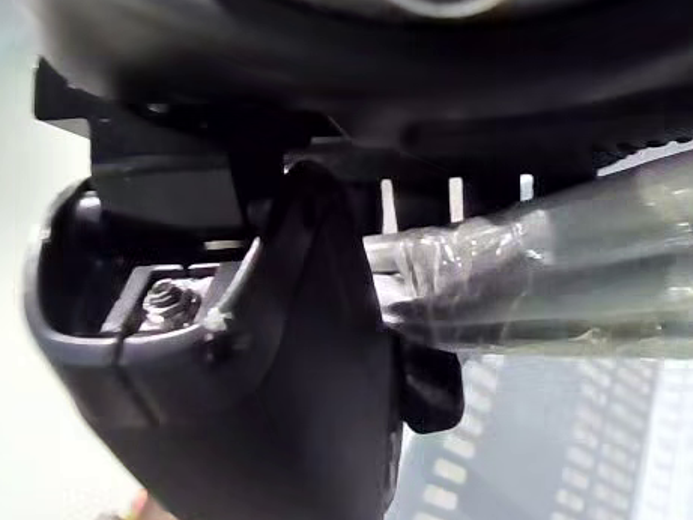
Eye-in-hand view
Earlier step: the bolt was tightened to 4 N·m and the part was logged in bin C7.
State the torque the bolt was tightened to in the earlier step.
The bolt was tightened to 4 N·m.
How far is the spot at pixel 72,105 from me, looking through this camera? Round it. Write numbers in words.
Seven centimetres.
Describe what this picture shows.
A close-up shows a black plastic housing with a threaded bolt inside its open end, next to a bar-like part wrapped in clear plastic.
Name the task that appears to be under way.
Possibly assembling or inspecting a bolted part
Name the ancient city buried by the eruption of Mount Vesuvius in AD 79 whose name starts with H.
Herculaneum
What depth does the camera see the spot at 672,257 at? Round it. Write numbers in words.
Six centimetres.
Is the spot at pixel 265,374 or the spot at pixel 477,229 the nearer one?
The spot at pixel 265,374.
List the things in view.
Black housing, threaded bolt, plastic-wrapped bar, dark parts above, patterned background
